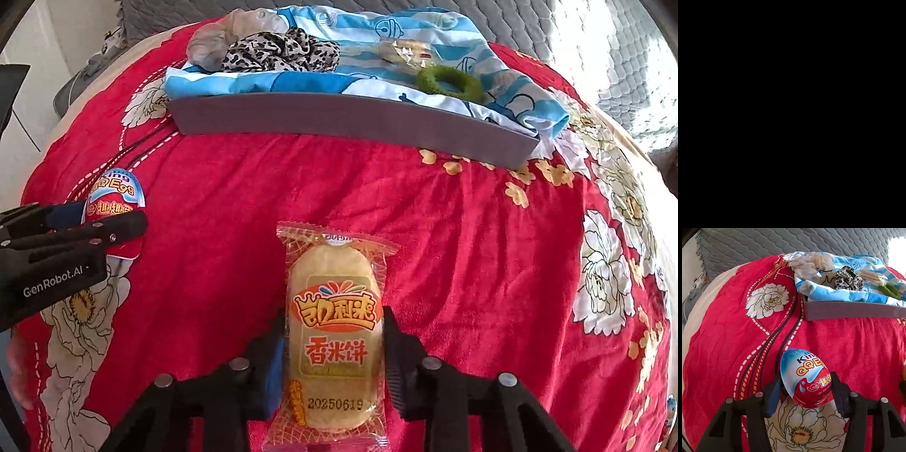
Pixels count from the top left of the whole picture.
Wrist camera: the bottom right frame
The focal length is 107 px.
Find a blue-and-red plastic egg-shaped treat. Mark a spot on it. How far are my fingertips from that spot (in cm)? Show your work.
Where the fingertips would meet: at (807, 373), depth ≈ 13.1 cm
Blue-and-red plastic egg-shaped treat: at (807, 379), depth ≈ 8.6 cm
Forward = object depth − fingertip depth = 8.6 − 13.1 = -4.5 cm
Right of the fingertips ≈ 0.0 cm
Down from the fingertips ≈ -0.6 cm
Straight-line distance = √(forward² + right² + down²) = √((-4.5)² + 0.0² + (-0.6)²) = 4.5 cm
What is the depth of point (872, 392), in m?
0.116
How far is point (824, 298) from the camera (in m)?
0.128
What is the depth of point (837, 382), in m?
0.092
